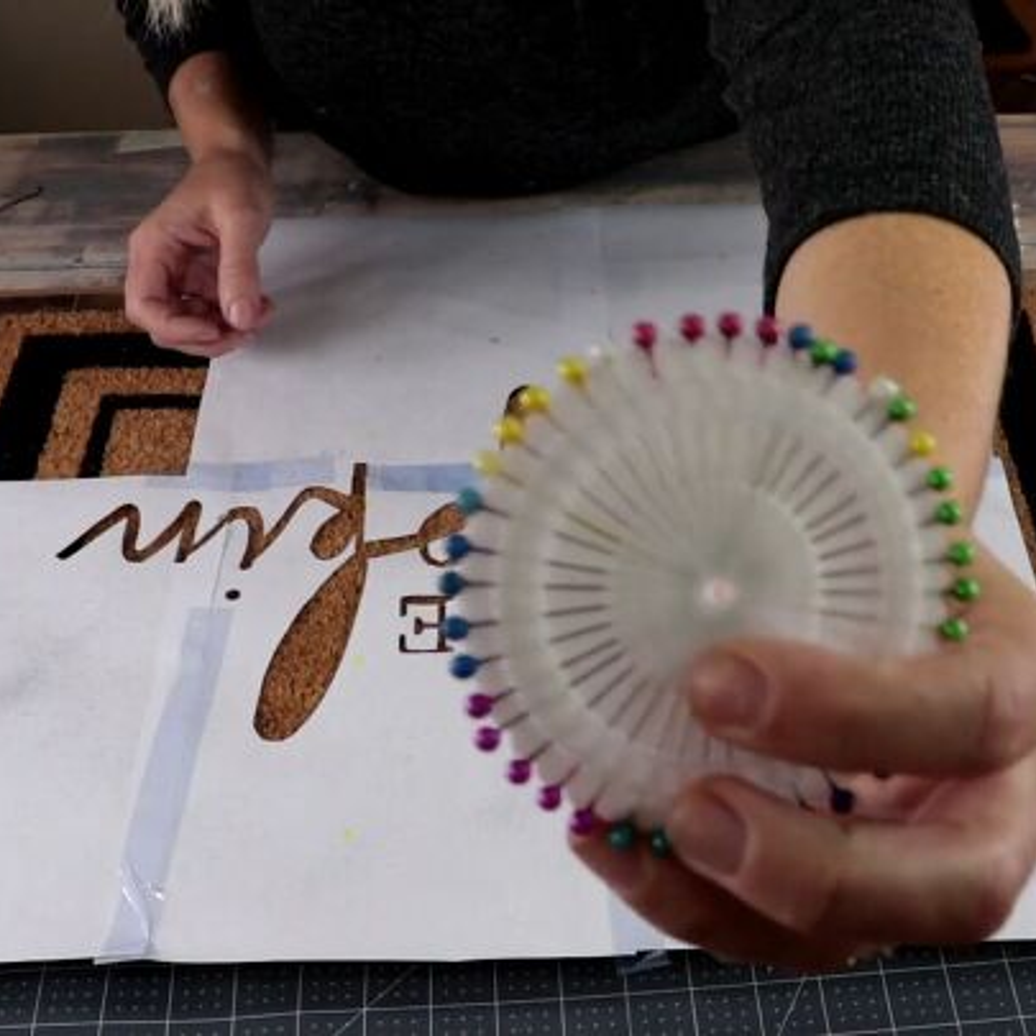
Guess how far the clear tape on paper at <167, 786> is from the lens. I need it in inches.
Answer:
~36.0 in
